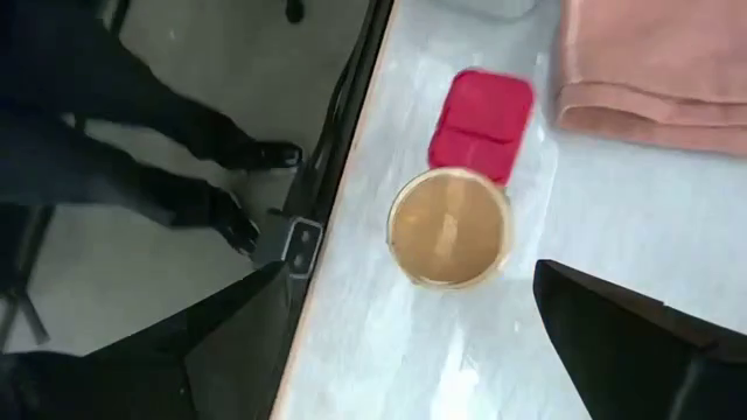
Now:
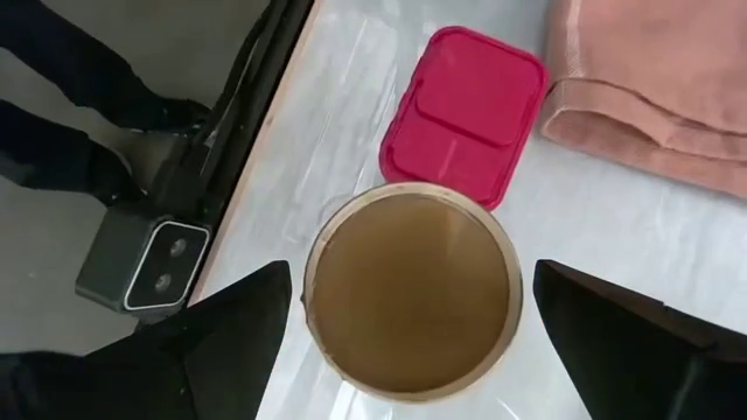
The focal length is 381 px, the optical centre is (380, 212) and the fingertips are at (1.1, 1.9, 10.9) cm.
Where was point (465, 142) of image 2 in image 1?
[481, 142]
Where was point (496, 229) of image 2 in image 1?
[496, 190]
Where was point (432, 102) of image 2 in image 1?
[458, 120]
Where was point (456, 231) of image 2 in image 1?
[472, 194]
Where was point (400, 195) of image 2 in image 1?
[437, 176]
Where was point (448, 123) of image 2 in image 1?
[470, 131]
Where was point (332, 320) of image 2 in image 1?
[404, 249]
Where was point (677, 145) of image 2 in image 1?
[676, 120]
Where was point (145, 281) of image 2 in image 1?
[290, 259]
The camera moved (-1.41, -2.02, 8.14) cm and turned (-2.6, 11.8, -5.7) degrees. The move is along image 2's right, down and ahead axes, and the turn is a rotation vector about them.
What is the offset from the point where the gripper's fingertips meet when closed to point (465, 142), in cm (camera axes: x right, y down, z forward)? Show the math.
Same point in image 1: (481, 142)
Lens distortion: small
Without the rotation = (481, 142) rotated by (2.6, -11.8, 5.7) degrees = (408, 133)
Shift in x = 408 - 465 = -57 px
Pixels from centre = 408 - 380 = 28 px
Depth = (focal length · move right - pixels from centre · move ahead) / shift = (381 · (-1.41) - 28 · 8.14) / (-57) = (-537.21 - 227.92) / (-57) = -765.13 / (-57) = 13.4 cm
Right of the camera = (x - centre x) · depth / focal length = (465 - 380) · 13.4 / 381 = 3.0 cm
Down from the camera = (y - centre y) · depth / focal length = (142 - 212) · 13.4 / 381 = -2.5 cm
Offset = (right, down, depth) - fingertips = (3.0, -2.5, 13.4) - (1.1, 1.9, 10.9) = (1.9, -4.4, 2.5) cm
Between the fingers? no
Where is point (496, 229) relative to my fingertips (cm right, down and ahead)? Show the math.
Same point in image 1: (496, 190)
Lens distortion: small
Without the rotation = (496, 190) rotated by (2.6, -11.8, 5.7) degrees = (417, 181)
Shift in x = 417 - 496 = -79 px
Pixels from centre = 417 - 380 = 37 px
Depth = (focal length · move right - pixels from centre · move ahead) / shift = (381 · (-1.41) - 37 · 8.14) / (-79) = (-537.21 - 301.18) / (-79) = -838.39 / (-79) = 10.6 cm
Right of the camera = (x - centre x) · depth / focal length = (496 - 380) · 10.6 / 381 = 3.2 cm
Down from the camera = (y - centre y) · depth / focal length = (229 - 212) · 10.6 / 381 = 0.5 cm
Offset = (right, down, depth) - fingertips = (3.2, 0.5, 10.6) - (1.1, 1.9, 10.9) = (2.1, -1.4, -0.3) cm
Between the fingers? maybe
